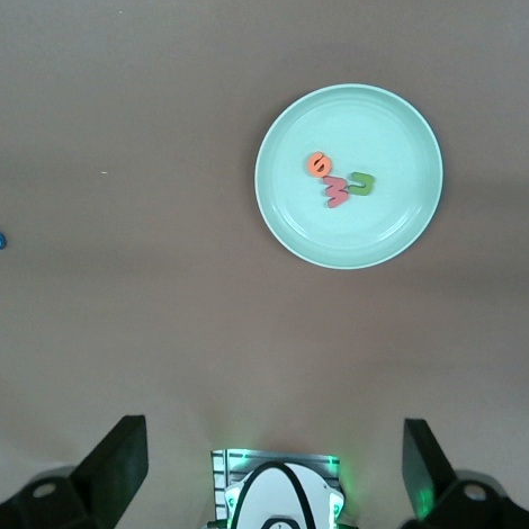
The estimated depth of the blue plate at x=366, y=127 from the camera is 17.9in.
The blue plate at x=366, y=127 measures 7.7in across.
